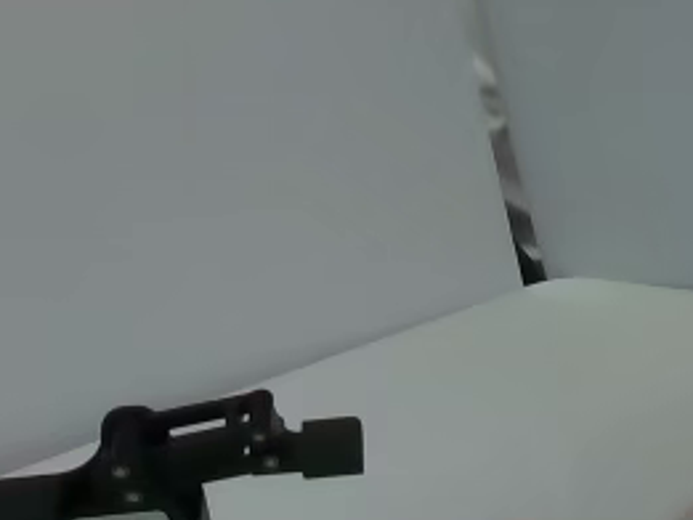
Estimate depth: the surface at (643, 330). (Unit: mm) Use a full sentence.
The surface at (643, 330) has a depth from the camera of 854 millimetres.
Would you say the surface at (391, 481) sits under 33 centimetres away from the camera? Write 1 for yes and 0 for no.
0
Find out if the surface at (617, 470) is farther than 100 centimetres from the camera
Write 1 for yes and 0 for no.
0
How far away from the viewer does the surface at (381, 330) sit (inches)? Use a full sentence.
The z-distance from the camera to the surface at (381, 330) is 38.8 inches.
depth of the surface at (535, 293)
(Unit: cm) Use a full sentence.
Measured from the camera, the surface at (535, 293) is 100.0 centimetres away.
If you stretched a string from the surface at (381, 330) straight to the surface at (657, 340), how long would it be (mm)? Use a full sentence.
A straight line from the surface at (381, 330) to the surface at (657, 340) would be 211 millimetres long.
